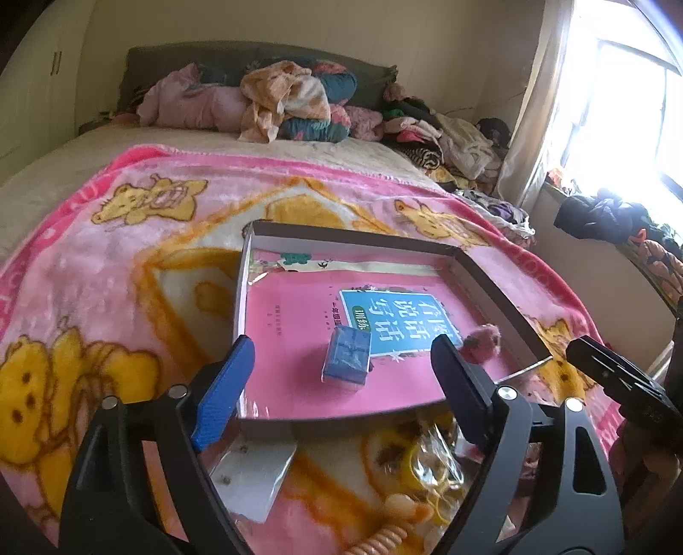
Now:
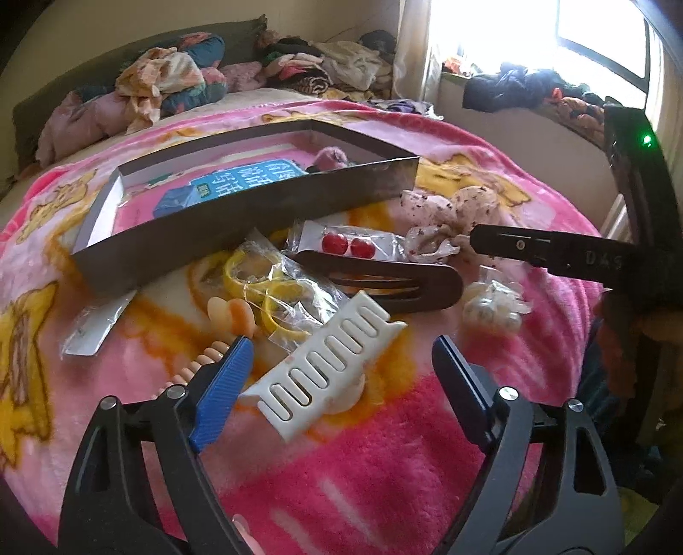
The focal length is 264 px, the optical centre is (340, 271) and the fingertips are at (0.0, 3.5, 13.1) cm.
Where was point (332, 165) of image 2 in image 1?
[491, 349]
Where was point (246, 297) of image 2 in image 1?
[428, 498]
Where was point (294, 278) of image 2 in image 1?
[459, 483]
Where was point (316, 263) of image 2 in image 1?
[473, 469]
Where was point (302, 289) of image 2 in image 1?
[461, 491]
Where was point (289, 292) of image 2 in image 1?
[454, 493]
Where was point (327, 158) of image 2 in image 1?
[489, 339]
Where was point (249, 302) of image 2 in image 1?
[429, 502]
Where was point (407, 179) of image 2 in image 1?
[537, 371]
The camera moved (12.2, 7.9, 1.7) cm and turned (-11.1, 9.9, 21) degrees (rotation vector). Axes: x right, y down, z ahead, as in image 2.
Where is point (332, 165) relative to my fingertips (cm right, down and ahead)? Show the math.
Same point in image 1: (491, 349)
Lens distortion: too large to triangulate
Estimated depth ≈ 22.8 cm
Right of the camera ≈ -0.8 cm
Down from the camera ≈ -9.8 cm
From the fingertips = (right, down, depth) - fingertips = (-0.8, -9.8, 22.8) - (0.0, 3.5, 13.1) = (-0.8, -13.3, 9.7) cm
Between the fingers? no
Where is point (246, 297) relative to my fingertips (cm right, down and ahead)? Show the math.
Same point in image 1: (428, 498)
Lens distortion: too large to triangulate
Estimated depth ≈ 13.2 cm
Right of the camera ≈ -4.9 cm
Down from the camera ≈ 1.4 cm
From the fingertips = (right, down, depth) - fingertips = (-4.9, 1.4, 13.2) - (0.0, 3.5, 13.1) = (-4.9, -2.1, 0.1) cm
Between the fingers? no
